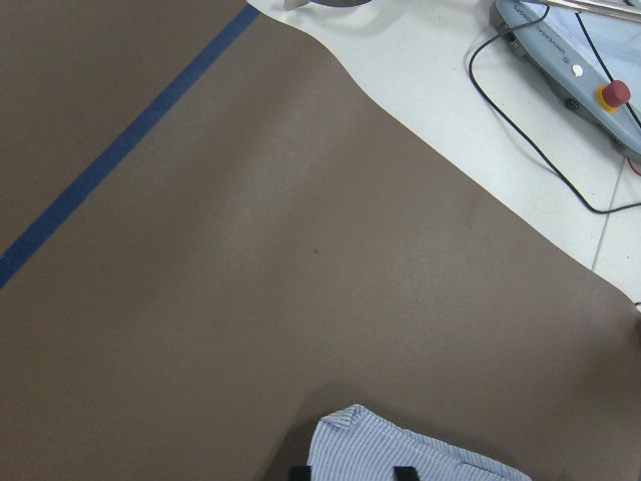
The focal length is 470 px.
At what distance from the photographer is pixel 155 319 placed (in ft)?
0.765

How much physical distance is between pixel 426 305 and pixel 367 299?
0.135 ft

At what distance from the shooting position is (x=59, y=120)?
0.242 m

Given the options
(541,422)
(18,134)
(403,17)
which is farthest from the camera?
(403,17)

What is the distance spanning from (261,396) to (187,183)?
0.398ft

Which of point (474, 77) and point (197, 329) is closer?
point (197, 329)

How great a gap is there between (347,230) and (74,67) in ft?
0.582

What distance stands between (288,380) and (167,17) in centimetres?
22.6

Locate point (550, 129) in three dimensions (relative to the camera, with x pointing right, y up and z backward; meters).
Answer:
(0.266, 0.132, -0.541)

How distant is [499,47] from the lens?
54.8 cm

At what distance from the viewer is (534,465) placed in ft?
0.948

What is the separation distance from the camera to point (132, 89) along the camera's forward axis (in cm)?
26.2

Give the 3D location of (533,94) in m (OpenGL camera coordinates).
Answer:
(0.249, 0.175, -0.547)

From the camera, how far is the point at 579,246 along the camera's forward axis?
506mm

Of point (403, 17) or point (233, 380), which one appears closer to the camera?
point (233, 380)

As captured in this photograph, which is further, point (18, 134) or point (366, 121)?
point (366, 121)

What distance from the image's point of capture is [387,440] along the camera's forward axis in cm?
24.7

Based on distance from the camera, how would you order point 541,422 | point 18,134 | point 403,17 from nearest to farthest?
1. point 18,134
2. point 541,422
3. point 403,17

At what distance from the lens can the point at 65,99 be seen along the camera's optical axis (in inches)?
9.71

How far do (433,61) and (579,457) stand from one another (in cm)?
39.4

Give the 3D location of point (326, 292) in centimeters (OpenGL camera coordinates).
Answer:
(0.3, -2.8, -27.1)

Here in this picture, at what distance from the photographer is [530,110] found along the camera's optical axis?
538 mm

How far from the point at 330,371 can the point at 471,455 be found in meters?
0.093
